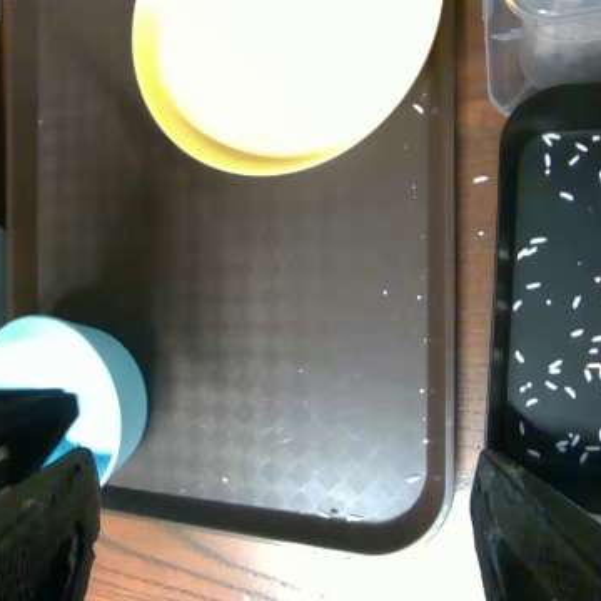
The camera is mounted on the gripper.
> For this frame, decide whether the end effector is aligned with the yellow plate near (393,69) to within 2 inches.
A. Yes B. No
B.
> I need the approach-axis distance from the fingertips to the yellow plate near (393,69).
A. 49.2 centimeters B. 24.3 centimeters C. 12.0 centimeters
B.
